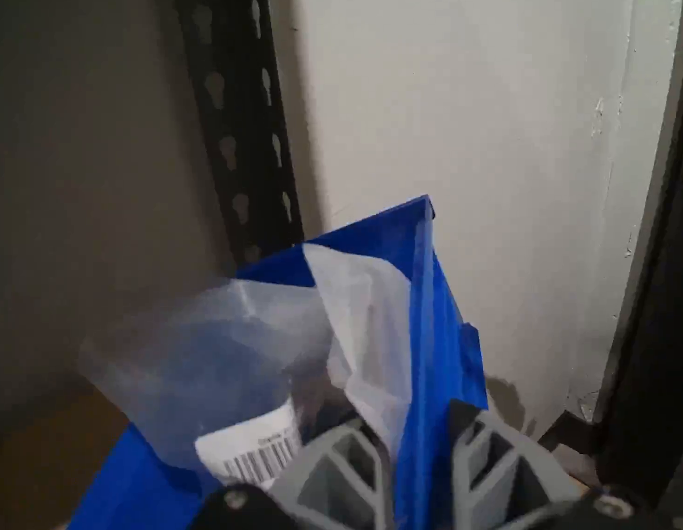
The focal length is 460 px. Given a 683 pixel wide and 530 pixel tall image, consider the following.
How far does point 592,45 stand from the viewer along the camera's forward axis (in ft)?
1.849

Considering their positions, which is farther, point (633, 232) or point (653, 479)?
point (653, 479)

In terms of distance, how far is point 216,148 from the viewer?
29.4 cm

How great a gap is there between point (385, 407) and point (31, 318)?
0.247m

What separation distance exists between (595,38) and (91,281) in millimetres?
657

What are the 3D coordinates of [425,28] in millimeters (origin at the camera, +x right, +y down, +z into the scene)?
(69, -207, 382)

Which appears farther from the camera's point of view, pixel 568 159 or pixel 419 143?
pixel 568 159

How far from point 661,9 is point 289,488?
817 mm

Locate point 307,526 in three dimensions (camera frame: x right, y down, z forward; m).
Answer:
(-0.007, 0.045, 0.075)

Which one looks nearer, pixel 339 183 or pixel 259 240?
pixel 259 240

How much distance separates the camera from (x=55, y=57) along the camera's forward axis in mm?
232

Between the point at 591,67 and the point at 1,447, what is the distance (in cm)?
75.1

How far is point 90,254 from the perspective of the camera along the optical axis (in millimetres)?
277

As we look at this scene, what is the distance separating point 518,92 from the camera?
1.626ft

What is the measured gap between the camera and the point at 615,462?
920 millimetres

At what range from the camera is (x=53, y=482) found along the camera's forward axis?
22.6 centimetres

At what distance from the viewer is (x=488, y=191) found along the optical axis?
51.9 centimetres
